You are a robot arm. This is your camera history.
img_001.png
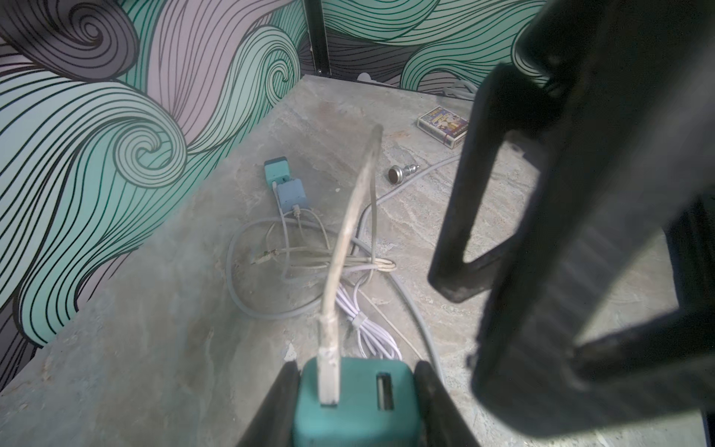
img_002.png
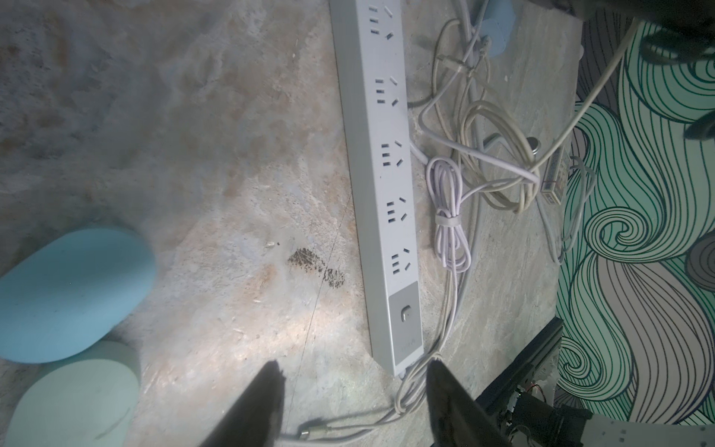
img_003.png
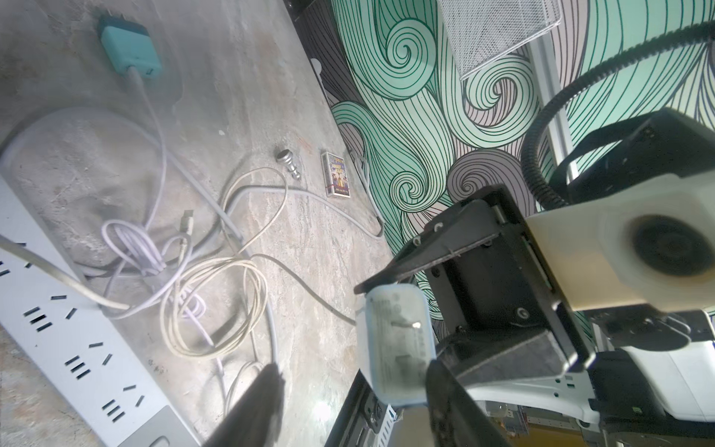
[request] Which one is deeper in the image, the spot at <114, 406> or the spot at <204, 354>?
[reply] the spot at <204, 354>
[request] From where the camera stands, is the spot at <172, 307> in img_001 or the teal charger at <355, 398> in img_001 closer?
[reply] the teal charger at <355, 398> in img_001
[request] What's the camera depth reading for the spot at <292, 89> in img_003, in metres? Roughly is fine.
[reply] 0.51m
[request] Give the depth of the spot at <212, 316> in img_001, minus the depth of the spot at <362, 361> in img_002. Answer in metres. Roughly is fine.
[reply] 0.08m
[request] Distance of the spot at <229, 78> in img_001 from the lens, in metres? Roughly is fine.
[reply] 0.47m
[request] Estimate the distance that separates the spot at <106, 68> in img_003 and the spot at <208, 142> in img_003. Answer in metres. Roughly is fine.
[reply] 0.11m
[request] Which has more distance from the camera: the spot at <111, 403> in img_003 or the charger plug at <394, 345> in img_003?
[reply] the spot at <111, 403> in img_003
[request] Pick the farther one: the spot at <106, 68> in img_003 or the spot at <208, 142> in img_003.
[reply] the spot at <208, 142> in img_003
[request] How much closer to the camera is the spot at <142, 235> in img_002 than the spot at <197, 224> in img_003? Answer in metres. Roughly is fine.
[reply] 0.17m
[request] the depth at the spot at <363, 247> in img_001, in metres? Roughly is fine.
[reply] 0.36m
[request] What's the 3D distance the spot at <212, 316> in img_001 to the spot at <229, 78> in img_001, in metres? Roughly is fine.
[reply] 0.40m
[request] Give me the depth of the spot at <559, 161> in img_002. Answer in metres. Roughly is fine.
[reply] 0.46m
